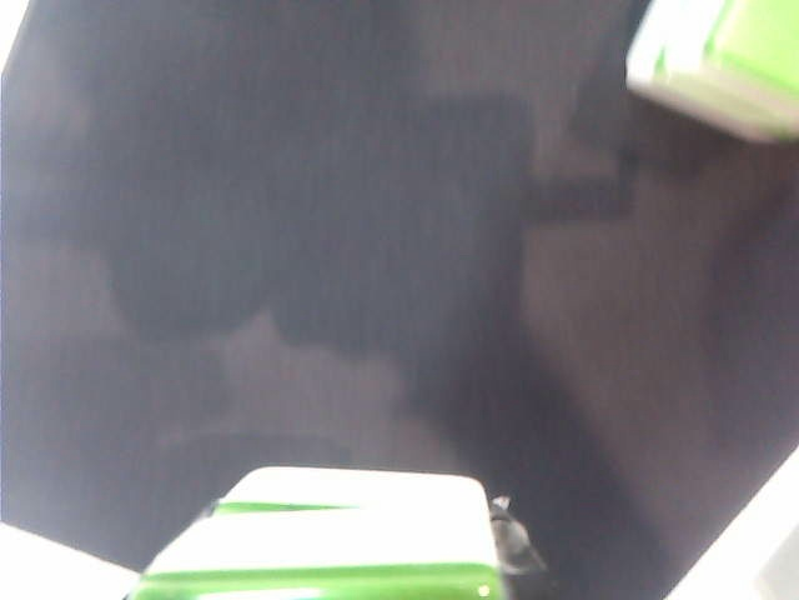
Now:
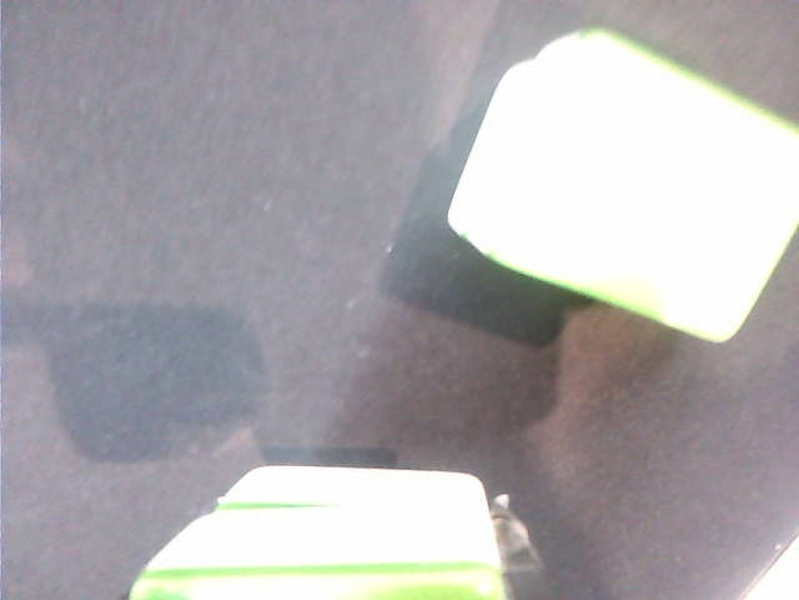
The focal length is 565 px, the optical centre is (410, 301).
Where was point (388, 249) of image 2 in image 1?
[572, 93]
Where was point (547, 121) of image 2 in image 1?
out of view
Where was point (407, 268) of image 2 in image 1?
[584, 109]
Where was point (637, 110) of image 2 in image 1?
out of view
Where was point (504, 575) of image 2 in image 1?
on the gripper
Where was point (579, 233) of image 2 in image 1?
[762, 29]
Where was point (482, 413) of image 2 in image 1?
[631, 237]
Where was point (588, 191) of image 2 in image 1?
out of view
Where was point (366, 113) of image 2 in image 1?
out of view
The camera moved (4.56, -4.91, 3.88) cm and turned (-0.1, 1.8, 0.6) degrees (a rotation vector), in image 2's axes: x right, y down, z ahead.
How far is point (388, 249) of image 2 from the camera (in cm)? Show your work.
In image 1: (572, 93)
Lens distortion: small
Without the rotation = (572, 93) rotated by (0.1, -1.8, -0.6) degrees = (551, 92)
Parallax in x = 551 - 388 = 163 px
Pixels from centre = 551 - 410 = 141 px
Depth = (focal length * move right - pixels from centre * move ahead) / parallax = (565 * 4.56 - 141 * 3.88) / 163 = (2576.4 - 547.08) / 163 = 2029.32 / 163 = 12.4 cm
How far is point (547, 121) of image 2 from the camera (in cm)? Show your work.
In image 1: out of view, so can't triangulate
Depth ≈ 8.3 cm
